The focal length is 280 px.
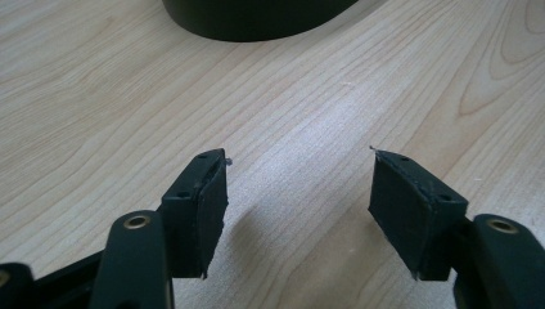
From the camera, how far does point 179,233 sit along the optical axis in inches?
2.83

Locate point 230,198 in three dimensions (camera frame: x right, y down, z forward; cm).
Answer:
(-1.8, 1.9, 12.3)

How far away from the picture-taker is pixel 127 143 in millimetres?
144

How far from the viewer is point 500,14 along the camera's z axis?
0.164 meters

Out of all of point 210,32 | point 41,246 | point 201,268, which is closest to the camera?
point 201,268

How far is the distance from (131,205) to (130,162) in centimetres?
2.3

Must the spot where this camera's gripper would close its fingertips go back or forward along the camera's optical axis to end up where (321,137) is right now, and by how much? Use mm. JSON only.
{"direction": "forward", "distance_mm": 21}

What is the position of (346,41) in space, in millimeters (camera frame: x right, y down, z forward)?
(44, -67, 166)

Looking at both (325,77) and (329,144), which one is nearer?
(329,144)

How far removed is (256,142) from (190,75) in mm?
64

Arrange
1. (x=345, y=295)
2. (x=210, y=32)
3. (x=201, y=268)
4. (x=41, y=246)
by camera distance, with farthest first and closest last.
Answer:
(x=210, y=32), (x=41, y=246), (x=345, y=295), (x=201, y=268)

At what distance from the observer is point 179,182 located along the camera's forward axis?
0.256ft

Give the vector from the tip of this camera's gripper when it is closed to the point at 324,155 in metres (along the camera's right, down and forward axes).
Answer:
(0.014, -0.007, 0.016)

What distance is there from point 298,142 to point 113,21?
17.1cm

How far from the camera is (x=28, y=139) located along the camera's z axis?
15.2 cm

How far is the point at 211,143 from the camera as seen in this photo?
13.9 cm

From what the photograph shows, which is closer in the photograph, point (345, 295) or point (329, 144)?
point (345, 295)

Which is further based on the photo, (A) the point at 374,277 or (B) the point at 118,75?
(B) the point at 118,75

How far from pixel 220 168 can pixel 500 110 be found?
5.28 inches

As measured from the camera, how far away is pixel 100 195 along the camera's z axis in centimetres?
13.0

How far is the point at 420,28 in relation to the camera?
16.5 cm

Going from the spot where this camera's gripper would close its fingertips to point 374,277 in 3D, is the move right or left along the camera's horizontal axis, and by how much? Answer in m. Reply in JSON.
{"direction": "right", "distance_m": 0.028}

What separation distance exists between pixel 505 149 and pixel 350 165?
0.068 m

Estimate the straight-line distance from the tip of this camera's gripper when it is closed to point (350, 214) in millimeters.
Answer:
28

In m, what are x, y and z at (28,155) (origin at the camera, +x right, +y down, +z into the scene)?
(-0.129, 0.000, 0.146)

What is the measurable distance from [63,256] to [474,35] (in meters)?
0.236

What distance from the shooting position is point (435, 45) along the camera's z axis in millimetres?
157
